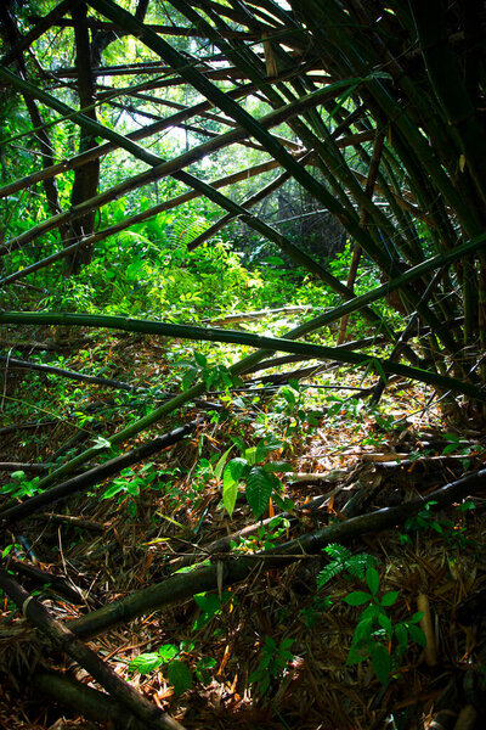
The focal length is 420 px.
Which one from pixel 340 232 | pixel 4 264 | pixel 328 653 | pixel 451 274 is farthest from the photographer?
pixel 340 232

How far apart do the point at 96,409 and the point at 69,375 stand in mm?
213

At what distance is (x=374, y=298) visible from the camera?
101cm

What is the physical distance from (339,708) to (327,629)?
0.17 metres

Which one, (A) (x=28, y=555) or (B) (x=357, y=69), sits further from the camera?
(A) (x=28, y=555)

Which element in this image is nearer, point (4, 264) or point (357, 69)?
point (357, 69)

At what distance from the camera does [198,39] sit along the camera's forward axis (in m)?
2.14

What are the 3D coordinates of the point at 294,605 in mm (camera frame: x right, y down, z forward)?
(134, 623, 1085)

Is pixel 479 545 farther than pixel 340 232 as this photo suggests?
No

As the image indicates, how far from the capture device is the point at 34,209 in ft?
9.17

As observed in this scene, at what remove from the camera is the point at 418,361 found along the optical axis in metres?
1.61

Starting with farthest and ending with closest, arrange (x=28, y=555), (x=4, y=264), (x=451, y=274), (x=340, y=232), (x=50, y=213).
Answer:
1. (x=340, y=232)
2. (x=50, y=213)
3. (x=4, y=264)
4. (x=451, y=274)
5. (x=28, y=555)

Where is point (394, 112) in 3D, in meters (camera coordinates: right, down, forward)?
(0.36, -0.60, 1.00)

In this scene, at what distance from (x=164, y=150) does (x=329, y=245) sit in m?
2.78

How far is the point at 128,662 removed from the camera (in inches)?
40.6

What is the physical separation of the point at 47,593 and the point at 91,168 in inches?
132

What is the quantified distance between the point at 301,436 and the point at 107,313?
1.61 metres

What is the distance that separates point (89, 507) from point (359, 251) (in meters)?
1.42

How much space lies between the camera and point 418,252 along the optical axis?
59.9 inches

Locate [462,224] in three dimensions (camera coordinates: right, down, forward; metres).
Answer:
(0.57, -0.36, 1.09)

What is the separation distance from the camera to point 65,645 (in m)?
0.91

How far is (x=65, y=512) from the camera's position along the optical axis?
1588mm

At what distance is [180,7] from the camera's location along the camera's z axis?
1.12 m
